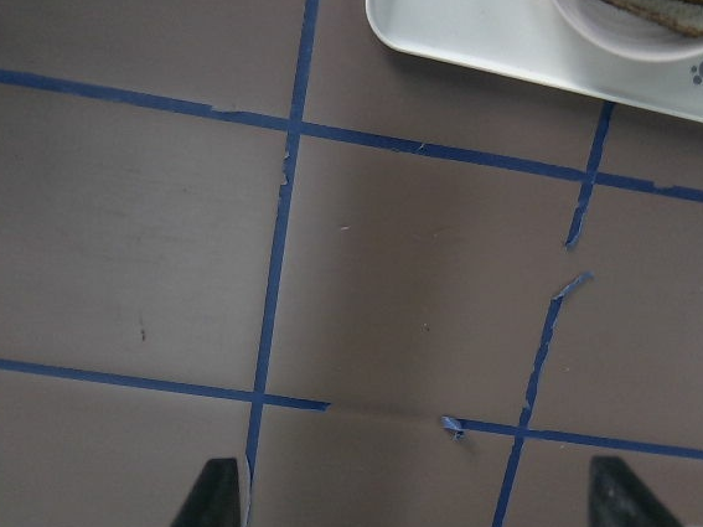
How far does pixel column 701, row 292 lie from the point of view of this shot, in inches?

The depth is 19.2 in.

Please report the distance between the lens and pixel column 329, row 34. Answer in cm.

Roughly 43.2 cm.

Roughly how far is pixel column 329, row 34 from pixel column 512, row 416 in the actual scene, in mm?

361 mm

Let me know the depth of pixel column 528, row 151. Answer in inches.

17.9 in from the camera.

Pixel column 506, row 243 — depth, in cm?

About 47.3 cm from the camera.

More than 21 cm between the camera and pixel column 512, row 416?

yep

